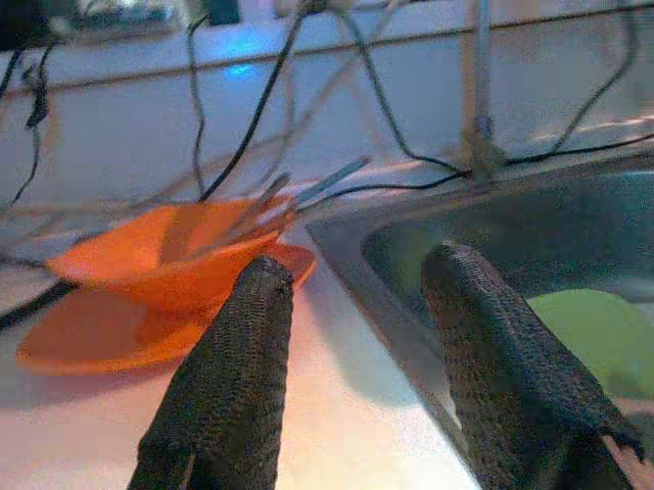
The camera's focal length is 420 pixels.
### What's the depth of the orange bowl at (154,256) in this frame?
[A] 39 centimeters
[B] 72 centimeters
[A]

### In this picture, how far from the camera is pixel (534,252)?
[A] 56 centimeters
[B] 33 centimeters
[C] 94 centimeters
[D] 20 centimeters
[A]

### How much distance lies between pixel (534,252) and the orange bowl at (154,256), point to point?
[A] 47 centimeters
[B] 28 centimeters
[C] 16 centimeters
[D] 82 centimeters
[A]

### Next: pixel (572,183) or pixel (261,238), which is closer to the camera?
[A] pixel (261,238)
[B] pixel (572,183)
[A]

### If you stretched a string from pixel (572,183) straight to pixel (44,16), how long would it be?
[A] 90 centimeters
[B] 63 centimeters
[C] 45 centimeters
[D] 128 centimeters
[B]

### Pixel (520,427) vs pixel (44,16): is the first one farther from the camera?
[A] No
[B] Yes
[A]

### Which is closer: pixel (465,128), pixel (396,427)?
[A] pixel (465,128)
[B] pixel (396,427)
[B]

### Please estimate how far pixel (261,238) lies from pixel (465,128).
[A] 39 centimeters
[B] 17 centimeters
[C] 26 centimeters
[A]

